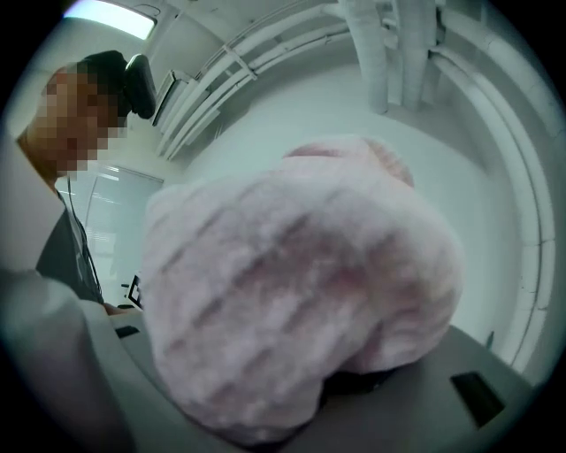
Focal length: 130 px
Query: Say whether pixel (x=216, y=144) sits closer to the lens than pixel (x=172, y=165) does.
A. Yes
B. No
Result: A.
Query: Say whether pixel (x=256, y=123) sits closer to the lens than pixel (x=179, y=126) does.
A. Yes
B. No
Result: A.
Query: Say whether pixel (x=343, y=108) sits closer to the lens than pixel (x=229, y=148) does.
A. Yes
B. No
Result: A.
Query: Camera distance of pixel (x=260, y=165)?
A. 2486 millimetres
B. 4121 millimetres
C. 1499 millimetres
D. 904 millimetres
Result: D.
